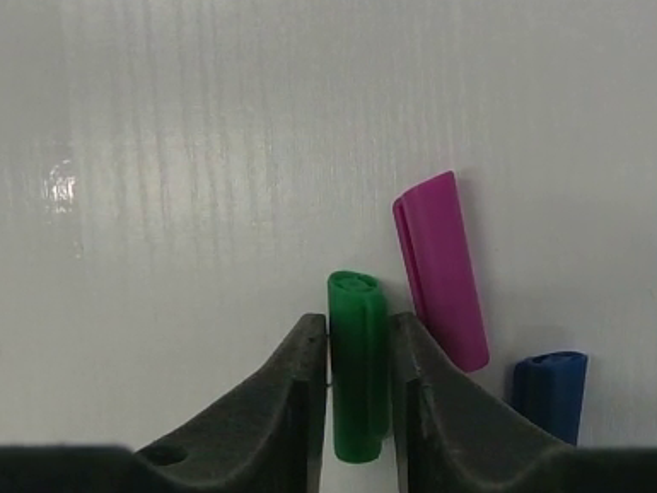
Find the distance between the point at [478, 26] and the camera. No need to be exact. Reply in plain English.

The point at [478, 26] appears at a camera distance of 14 centimetres.

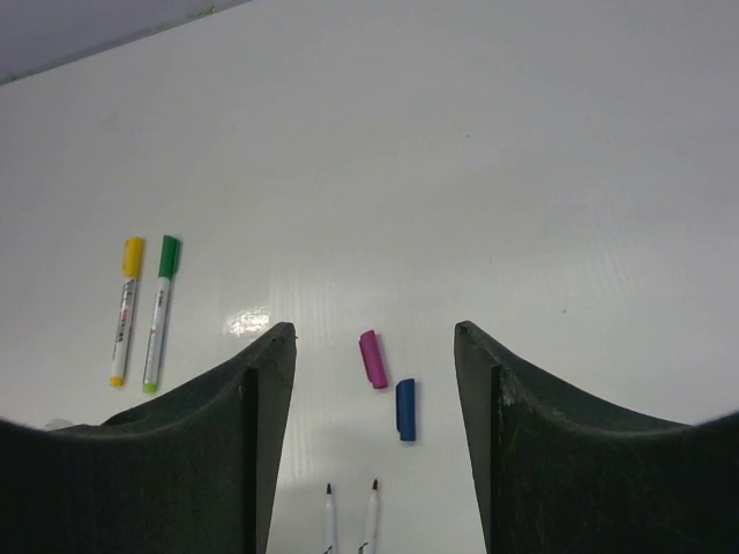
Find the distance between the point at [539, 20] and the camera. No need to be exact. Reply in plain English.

The point at [539, 20] appears at a camera distance of 39 centimetres.

